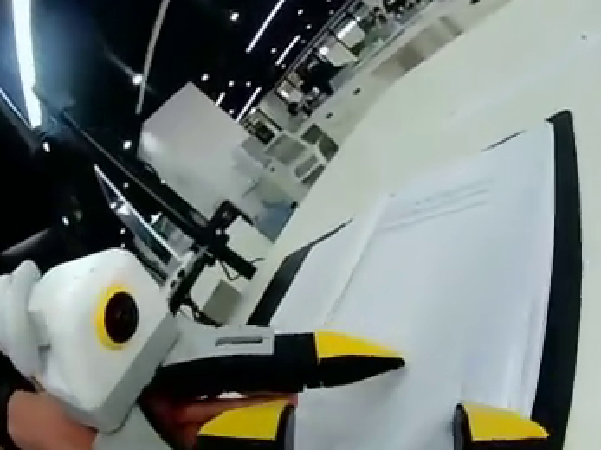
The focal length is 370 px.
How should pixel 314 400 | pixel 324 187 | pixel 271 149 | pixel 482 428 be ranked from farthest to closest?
pixel 271 149
pixel 324 187
pixel 314 400
pixel 482 428

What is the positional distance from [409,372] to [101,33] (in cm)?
387.8

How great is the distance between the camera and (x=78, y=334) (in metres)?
0.127

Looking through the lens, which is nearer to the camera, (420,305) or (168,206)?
(420,305)

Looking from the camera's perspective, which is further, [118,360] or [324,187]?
[324,187]

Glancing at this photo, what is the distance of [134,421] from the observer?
0.469 ft

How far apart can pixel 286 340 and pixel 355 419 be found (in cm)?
6.0

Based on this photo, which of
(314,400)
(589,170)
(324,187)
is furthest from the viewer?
(324,187)

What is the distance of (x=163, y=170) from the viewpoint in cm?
474.4

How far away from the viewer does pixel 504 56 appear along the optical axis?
42.8 cm

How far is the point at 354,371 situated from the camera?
0.607ft

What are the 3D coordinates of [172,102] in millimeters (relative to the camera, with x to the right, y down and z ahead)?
(-1834, -1694, 4716)

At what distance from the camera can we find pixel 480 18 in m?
1.762

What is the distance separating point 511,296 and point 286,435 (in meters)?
0.128

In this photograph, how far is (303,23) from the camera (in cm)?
533.5

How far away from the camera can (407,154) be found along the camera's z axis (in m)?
0.466

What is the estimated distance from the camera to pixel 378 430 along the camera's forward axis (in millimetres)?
162

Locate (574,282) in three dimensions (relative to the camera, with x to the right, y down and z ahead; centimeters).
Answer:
(12.3, 2.5, 13.1)

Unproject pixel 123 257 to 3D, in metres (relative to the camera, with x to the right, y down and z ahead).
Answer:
(-0.083, 0.013, 0.156)

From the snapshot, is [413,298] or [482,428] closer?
[482,428]

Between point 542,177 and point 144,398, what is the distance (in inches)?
10.44

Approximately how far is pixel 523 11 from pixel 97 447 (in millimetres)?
837

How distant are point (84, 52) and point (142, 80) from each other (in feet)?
3.269
